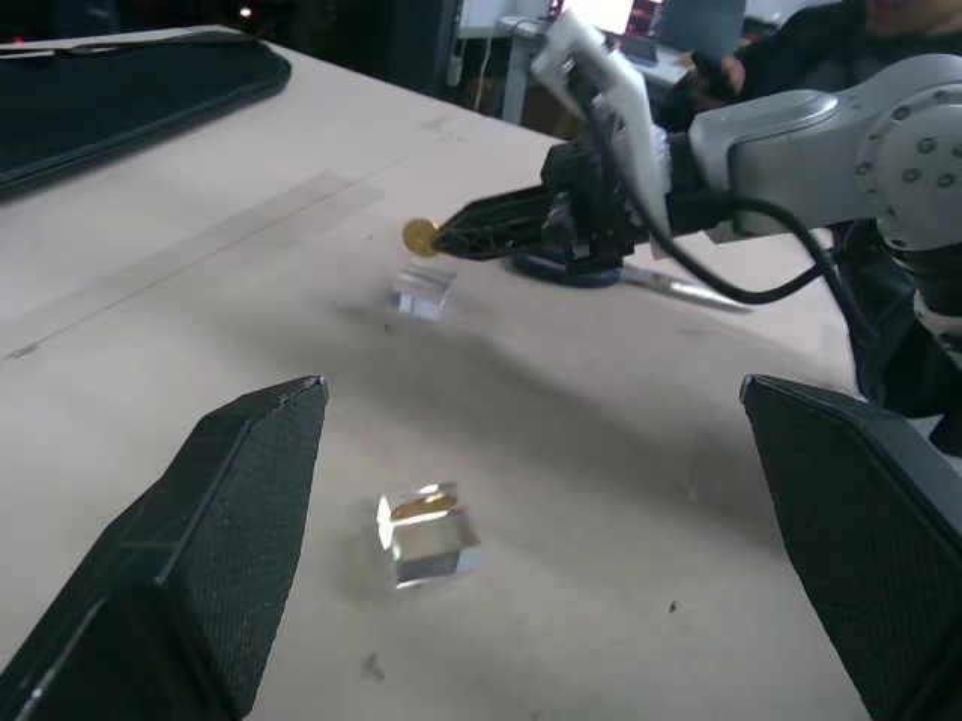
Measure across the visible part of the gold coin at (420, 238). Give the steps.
Real span: about 2.0 cm
Edge pixels: (420, 218), (420, 256)
Span in the image = 256 - 218 = 38 px
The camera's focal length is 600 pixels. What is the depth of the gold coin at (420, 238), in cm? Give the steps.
Distance from the camera = focal length * real span / span in the image = 600 * 2.0 / 38 = 31.6 cm
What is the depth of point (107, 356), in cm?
25.0
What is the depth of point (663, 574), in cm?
21.7
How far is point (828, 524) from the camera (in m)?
0.076
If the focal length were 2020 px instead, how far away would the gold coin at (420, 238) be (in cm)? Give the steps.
Distance from the camera = focal length * real span / span in the image = 2020 * 2.0 / 38 = 106.3 cm
